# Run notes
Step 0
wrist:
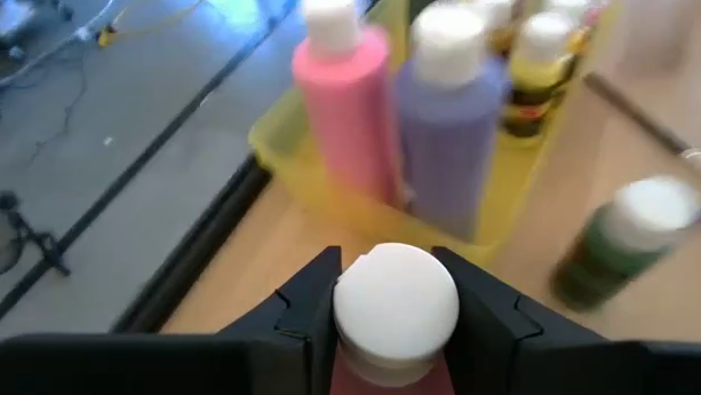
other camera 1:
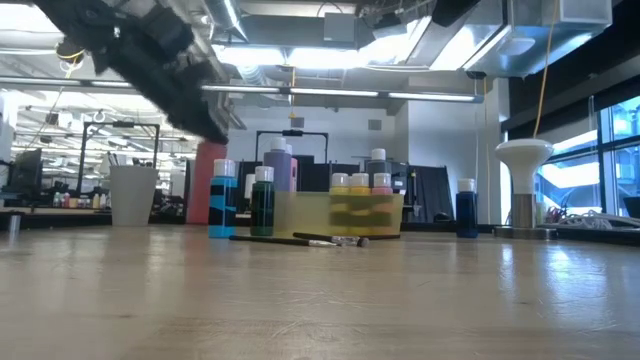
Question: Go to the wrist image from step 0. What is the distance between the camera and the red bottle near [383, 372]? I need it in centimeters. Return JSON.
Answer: {"result_cm": 8.2}

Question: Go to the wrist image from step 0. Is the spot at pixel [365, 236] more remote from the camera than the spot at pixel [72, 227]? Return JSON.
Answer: {"result": false}

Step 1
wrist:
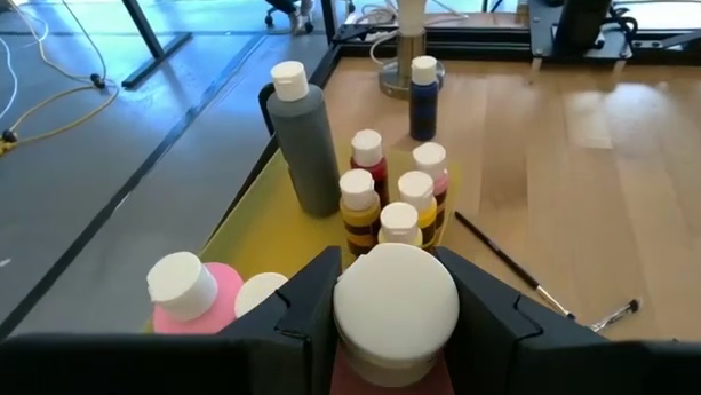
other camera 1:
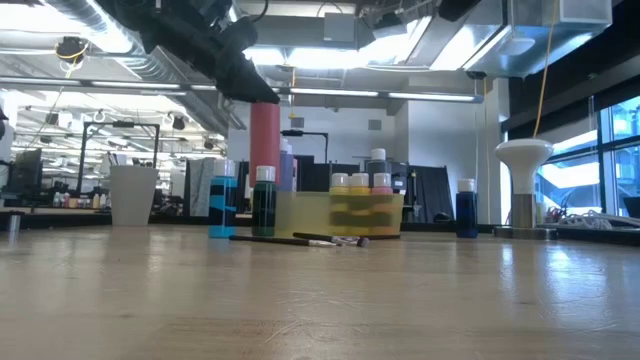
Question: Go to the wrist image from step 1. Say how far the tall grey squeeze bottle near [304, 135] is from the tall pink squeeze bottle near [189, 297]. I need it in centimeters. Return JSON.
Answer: {"result_cm": 18.0}

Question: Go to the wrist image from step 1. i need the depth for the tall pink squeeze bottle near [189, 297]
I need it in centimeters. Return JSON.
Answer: {"result_cm": 17.3}

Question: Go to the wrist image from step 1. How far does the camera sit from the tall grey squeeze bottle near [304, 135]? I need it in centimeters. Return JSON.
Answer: {"result_cm": 31.8}

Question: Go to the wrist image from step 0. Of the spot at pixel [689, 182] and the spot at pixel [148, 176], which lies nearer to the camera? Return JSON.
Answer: {"result": "spot at pixel [689, 182]"}

